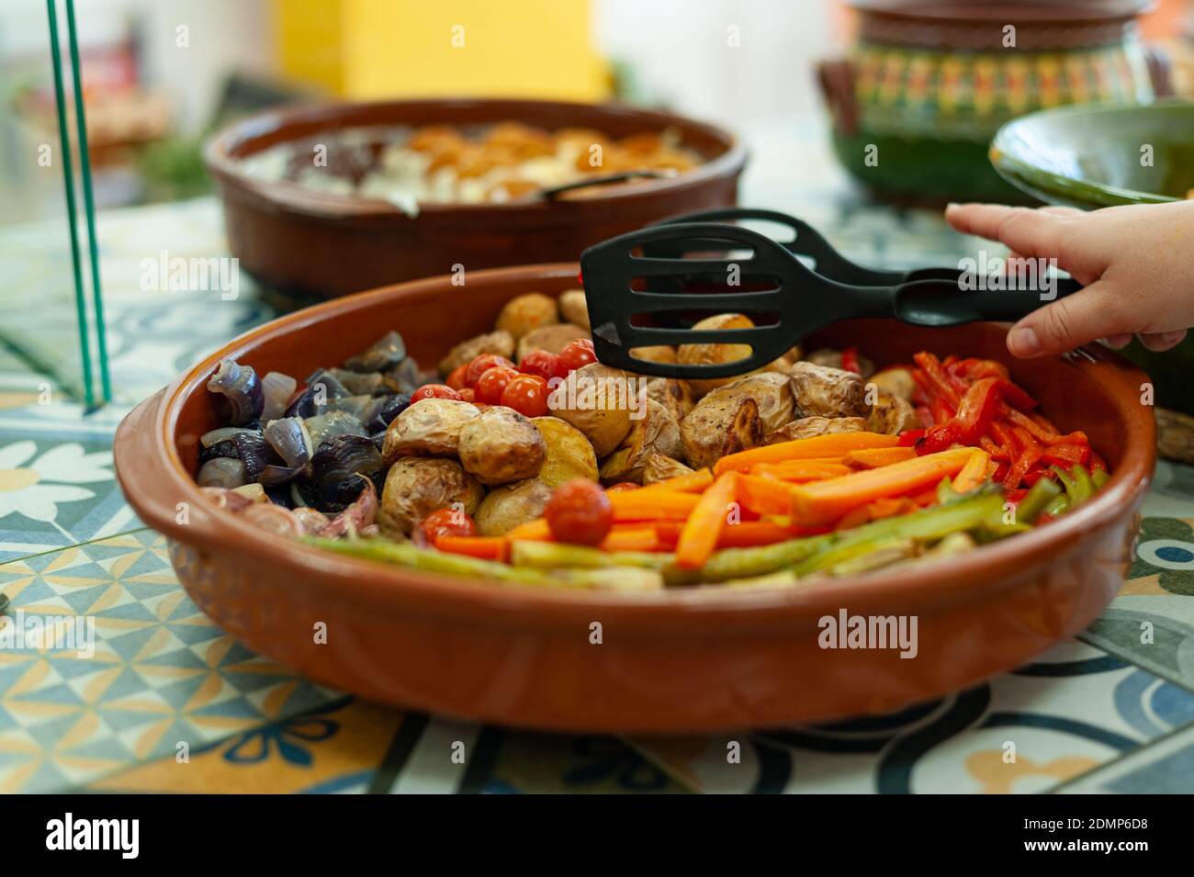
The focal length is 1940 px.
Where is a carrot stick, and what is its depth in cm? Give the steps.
Location: (804, 449)
Edges: (715, 463), (896, 437)
Size in the image = sqrt((896 - 715)**2 + (463 - 437)**2) = 183 px
Actual size ~ 7.9 cm
Distance = focal length * actual size / size in the image = 1940 * 7.9 / 183 = 83.7 cm
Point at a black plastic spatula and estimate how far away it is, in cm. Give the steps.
Location: (763, 291)
Edges: (588, 291), (1075, 291)
Size in the image = 1075 - 588 = 487 px
Actual size ~ 21.7 cm
Distance = focal length * actual size / size in the image = 1940 * 21.7 / 487 = 86.4 cm
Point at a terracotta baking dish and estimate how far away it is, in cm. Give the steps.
Location: (639, 629)
Edges: (130, 500), (1119, 586)
Size in the image = sqrt((1119 - 130)**2 + (586 - 500)**2) = 993 px
Actual size ~ 35.3 cm
Distance = focal length * actual size / size in the image = 1940 * 35.3 / 993 = 69.0 cm
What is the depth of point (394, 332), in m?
0.940
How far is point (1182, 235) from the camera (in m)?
0.814
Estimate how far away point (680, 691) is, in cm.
67.5
